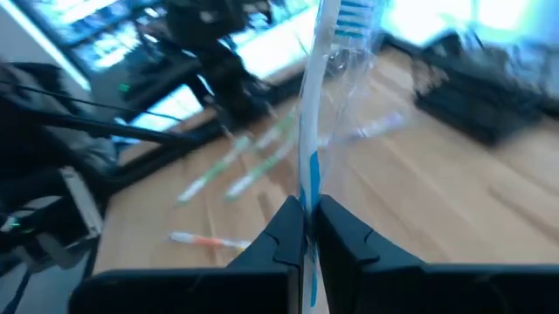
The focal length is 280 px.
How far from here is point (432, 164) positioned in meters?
0.394

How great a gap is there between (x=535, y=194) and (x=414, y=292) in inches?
15.20

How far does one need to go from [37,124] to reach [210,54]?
340 millimetres

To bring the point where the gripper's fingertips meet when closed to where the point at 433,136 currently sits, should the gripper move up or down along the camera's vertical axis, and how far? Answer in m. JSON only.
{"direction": "up", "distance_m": 0.050}

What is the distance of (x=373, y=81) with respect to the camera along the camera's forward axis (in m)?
0.585

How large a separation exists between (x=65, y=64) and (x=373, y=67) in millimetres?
3555

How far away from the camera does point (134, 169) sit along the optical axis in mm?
672

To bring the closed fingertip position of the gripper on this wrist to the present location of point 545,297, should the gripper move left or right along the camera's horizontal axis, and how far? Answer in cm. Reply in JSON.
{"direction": "right", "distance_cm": 2.3}

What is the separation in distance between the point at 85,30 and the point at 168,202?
3.435 metres

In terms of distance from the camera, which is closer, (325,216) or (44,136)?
(325,216)

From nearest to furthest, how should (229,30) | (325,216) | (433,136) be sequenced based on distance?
(325,216) < (229,30) < (433,136)

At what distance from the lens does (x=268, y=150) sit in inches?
21.69

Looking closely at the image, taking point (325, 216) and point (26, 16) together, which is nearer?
point (325, 216)

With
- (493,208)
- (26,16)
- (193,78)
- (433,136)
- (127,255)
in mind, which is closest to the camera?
(493,208)

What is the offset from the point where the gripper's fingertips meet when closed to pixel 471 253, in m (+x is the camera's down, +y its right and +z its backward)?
(0.085, 0.189, -0.190)

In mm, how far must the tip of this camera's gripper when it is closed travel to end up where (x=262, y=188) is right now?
381

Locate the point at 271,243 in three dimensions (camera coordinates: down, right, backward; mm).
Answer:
(21, -3, -68)

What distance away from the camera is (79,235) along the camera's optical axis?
0.670 metres

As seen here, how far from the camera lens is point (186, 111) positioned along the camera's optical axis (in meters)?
0.814

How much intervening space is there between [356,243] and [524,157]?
402 millimetres

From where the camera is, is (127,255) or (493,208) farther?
(127,255)

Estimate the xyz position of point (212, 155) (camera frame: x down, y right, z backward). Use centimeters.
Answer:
(-0.3, -15.6, -61.1)

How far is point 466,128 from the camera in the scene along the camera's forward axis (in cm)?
40.4

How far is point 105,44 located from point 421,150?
3726mm

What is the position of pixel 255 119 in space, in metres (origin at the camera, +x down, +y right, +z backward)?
(-0.084, -0.066, -0.644)

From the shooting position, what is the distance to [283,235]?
0.072 meters

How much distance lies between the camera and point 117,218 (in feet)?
1.903
